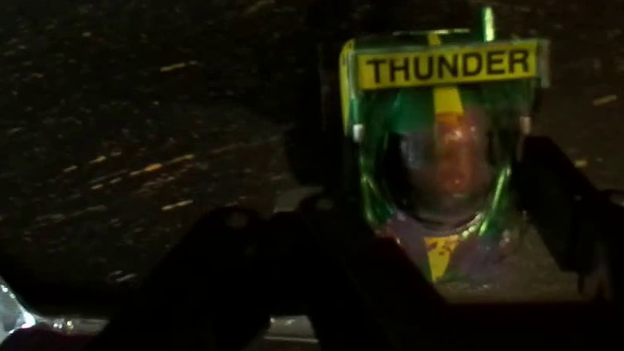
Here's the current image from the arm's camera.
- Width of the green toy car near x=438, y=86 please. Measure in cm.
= 4.8
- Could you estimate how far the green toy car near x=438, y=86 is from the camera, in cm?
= 15.4
